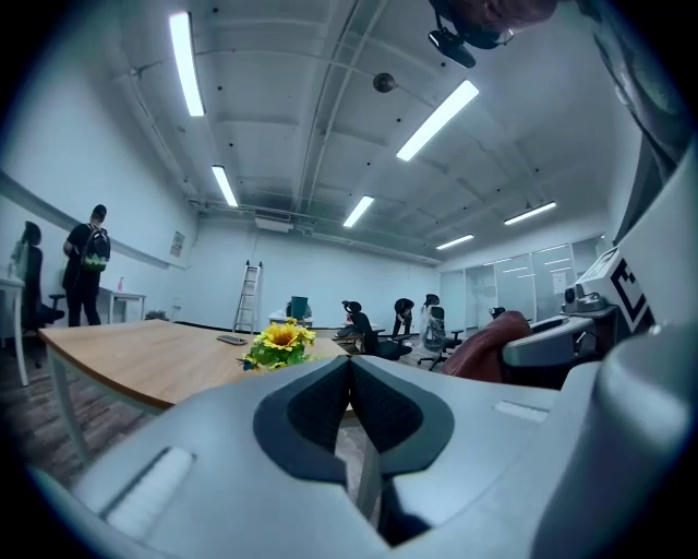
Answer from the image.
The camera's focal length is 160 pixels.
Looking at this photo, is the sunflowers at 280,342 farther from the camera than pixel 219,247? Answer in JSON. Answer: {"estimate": false}
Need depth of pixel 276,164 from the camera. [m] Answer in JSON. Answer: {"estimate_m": 2.746}
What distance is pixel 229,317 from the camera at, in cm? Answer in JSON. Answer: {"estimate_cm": 356.2}
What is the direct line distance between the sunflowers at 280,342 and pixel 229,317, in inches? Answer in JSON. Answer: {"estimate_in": 171.8}
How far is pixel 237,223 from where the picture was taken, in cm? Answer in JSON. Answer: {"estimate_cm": 404.0}
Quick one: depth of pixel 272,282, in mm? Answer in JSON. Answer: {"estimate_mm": 4160}
